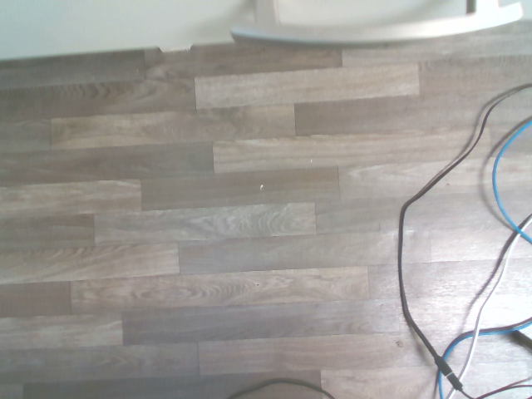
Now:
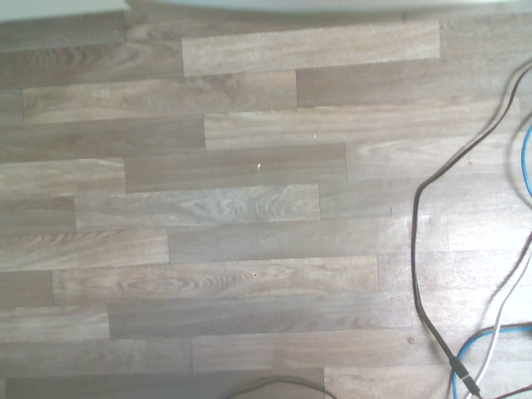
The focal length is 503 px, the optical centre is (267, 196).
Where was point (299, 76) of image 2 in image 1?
[297, 110]
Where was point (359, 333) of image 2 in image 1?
[352, 338]
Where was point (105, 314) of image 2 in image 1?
[119, 322]
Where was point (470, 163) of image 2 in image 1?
[448, 184]
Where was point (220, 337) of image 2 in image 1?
[225, 343]
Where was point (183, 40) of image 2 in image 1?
[196, 78]
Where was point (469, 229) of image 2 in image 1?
[448, 242]
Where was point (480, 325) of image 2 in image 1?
[461, 329]
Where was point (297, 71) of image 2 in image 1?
[295, 105]
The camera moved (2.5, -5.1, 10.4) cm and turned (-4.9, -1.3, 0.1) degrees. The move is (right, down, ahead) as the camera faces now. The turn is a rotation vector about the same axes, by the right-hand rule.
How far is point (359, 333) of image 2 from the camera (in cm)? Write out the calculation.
In image 1: (352, 338)
Lens distortion: small
With the camera's turn undone = (352, 338) rotated by (4.9, 1.3, -0.1) degrees = (362, 293)
Disparity in y = 293 - 333 = -40 px
Pixels from centre = 293 - 196 = 97 px
Depth = (focal length * move down - pixels from centre * move ahead) / disparity = (503 * (-5.1) - 97 * 10.4) / (-40) = (-2565.3 - 1008.8) / (-40) = -3574.1 / (-40) = 89.4 cm
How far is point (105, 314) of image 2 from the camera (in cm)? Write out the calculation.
In image 1: (119, 322)
Lens distortion: small
With the camera's turn undone = (119, 322) rotated by (4.9, 1.3, -0.1) degrees = (134, 277)
Disparity in y = 277 - 314 = -37 px
Pixels from centre = 277 - 196 = 81 px
Depth = (focal length * move down - pixels from centre * move ahead) / disparity = (503 * (-5.1) - 81 * 10.4) / (-37) = (-2565.3 - 842.4) / (-37) = -3407.7 / (-37) = 92.1 cm
